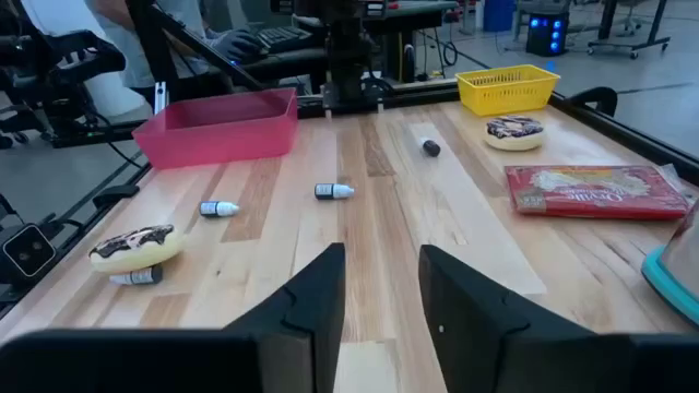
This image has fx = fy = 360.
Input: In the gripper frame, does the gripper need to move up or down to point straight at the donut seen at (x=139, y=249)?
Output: down
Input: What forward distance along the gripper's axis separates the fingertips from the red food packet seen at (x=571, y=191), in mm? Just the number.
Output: 269
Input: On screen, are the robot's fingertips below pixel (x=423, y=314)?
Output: no
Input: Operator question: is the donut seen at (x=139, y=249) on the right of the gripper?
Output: no
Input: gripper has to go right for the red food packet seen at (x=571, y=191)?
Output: yes
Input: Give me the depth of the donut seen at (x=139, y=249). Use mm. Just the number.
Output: 327
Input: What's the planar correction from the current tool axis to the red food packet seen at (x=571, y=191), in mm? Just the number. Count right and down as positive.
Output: 230, 73
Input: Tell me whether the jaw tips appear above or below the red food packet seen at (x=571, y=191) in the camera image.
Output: below
